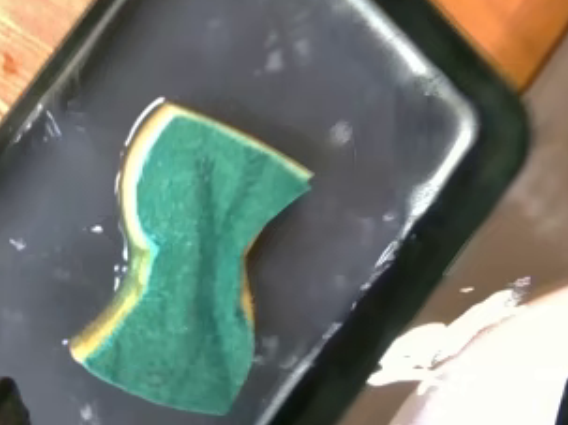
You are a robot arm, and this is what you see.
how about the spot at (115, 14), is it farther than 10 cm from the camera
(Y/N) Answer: Y
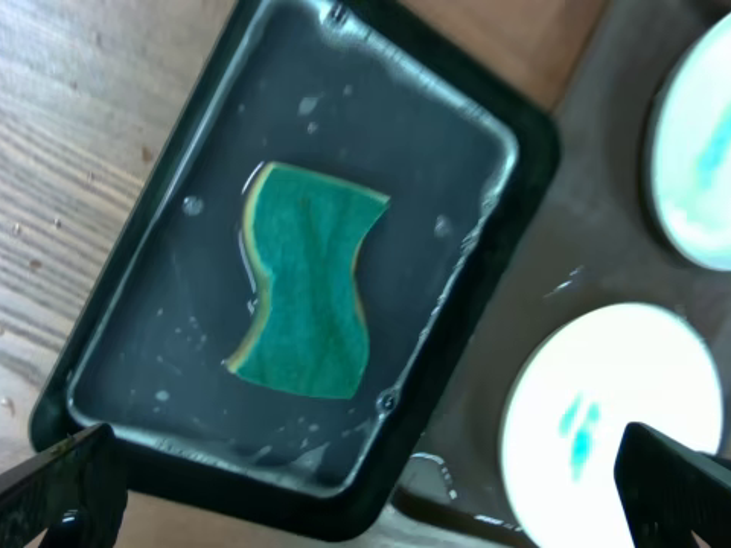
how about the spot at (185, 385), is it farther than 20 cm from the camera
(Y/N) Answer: Y
